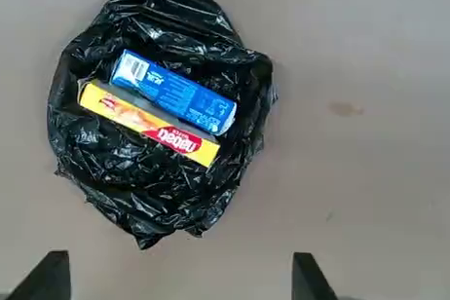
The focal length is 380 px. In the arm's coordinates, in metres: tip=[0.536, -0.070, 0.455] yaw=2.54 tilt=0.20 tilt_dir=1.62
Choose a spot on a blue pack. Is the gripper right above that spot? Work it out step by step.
Blue pack: pixel (172, 93)
Spot straight below the gripper: (167, 94)
Gap right in the picture ≈ 0.007 m
Gap up in the picture ≈ 0.000 m
Picture right, in the arm's axes = (cos(yaw), sin(yaw)) = (cos(2.54), sin(2.54)) = (-0.824, 0.566)
Picture up, in the arm's axes = (-sin(yaw), cos(yaw)) = (-0.566, -0.824)
Move = gap right × picture right + gap up × picture up = 0.007 × (-0.824, 0.566) + 0.000 × (-0.566, -0.824) = (-0.006, 0.004) m
Goal = tip + move = (0.536, -0.070) + (-0.006, 0.004) = (0.530, -0.066) m
Length of the move = √((-0.006)² + 0.004²) = 0.007 m
Lined up (within 0.02 m)? 0.007 < 0.02, so yes
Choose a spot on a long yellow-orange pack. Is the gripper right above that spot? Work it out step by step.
Long yellow-orange pack: pixel (148, 124)
Spot straight below the gripper: (167, 94)
Gap right in the picture ≈ -0.028 m
Gap up in the picture ≈ -0.034 m
Picture right, in the arm's axes = (cos(yaw), sin(yaw)) = (cos(2.54), sin(2.54)) = (-0.824, 0.566)
Picture up, in the arm's axes = (-sin(yaw), cos(yaw)) = (-0.566, -0.824)
Move = gap right × picture right + gap up × picture up = -0.028 × (-0.824, 0.566) + (-0.034) × (-0.566, -0.824) = (0.042, 0.012) m
Goal = tip + move = (0.536, -0.070) + (0.042, 0.012) = (0.578, -0.058) m
Length of the move = √(0.042² + 0.012²) = 0.044 m
Lined up (within 0.02 m)? 0.044 ≥ 0.02, so no
